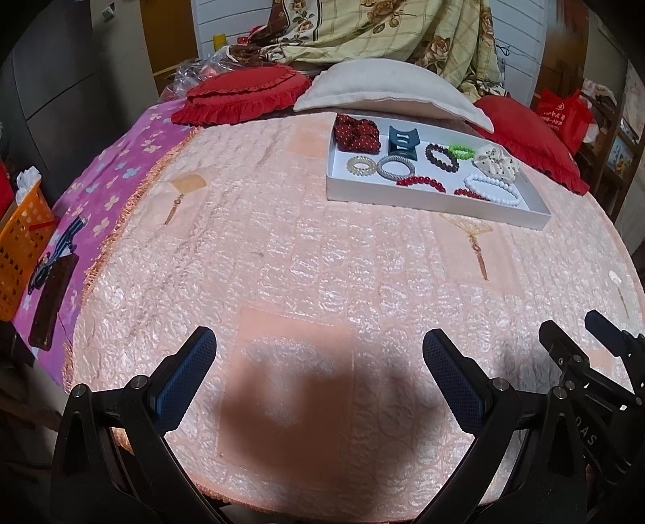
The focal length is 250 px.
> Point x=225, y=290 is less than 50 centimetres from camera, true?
yep
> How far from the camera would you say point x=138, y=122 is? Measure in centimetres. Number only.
54
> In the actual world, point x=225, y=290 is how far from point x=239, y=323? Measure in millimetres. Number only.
37
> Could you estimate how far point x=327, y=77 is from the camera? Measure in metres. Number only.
0.43
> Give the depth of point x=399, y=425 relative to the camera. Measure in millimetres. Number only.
147
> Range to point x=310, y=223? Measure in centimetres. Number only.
27
